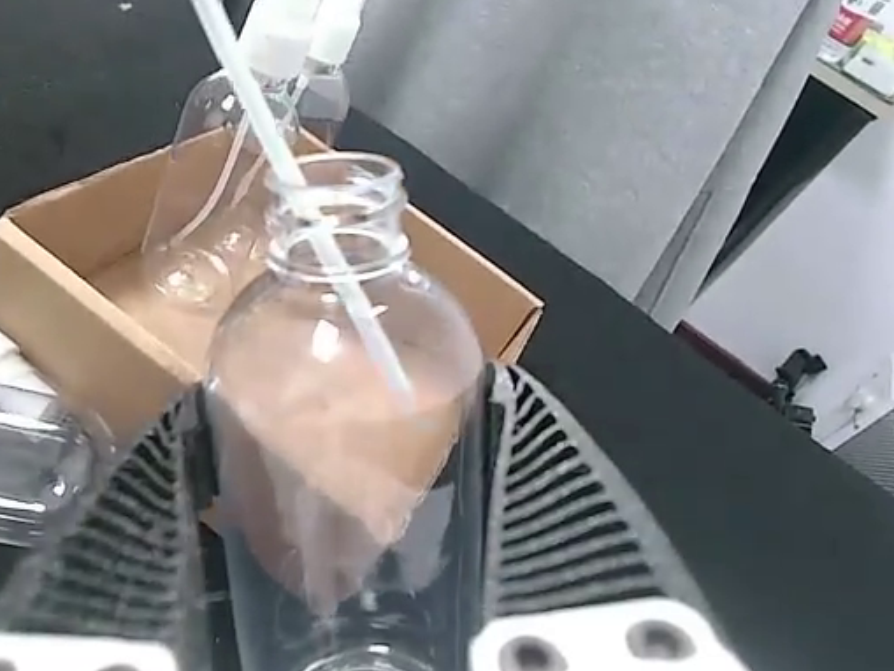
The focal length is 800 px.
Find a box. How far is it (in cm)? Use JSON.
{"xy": [69, 294], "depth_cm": 23.5}
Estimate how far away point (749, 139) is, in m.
0.572
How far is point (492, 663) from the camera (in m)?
0.074
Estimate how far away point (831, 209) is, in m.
1.395
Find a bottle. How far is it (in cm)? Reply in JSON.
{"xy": [350, 478], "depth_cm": 12.0}
